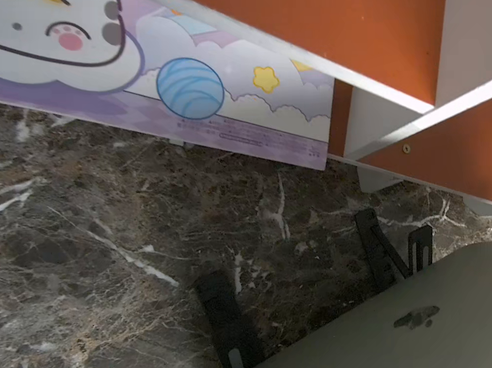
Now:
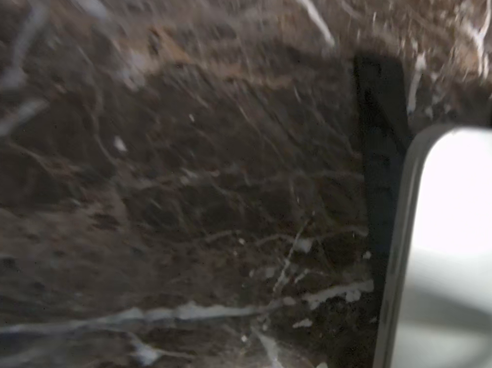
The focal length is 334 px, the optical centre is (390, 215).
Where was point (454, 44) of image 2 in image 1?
[260, 231]
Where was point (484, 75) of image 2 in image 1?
[288, 237]
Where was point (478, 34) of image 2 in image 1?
[277, 213]
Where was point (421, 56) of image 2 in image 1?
[238, 255]
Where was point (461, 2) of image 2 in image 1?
[259, 201]
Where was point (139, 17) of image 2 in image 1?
[69, 337]
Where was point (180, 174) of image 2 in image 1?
out of view
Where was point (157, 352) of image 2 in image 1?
out of view
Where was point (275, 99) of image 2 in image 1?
[153, 334]
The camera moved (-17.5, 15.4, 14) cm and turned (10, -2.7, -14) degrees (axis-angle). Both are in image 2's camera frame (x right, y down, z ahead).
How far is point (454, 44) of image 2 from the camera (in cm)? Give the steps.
Match in image 1: (260, 231)
Lens distortion: small, but non-square pixels can throw off triangulation
Estimated depth ≈ 22.3 cm
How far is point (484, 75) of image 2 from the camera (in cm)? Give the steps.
Match in image 1: (288, 237)
Lens distortion: small, but non-square pixels can throw off triangulation
Estimated depth ≈ 23.4 cm
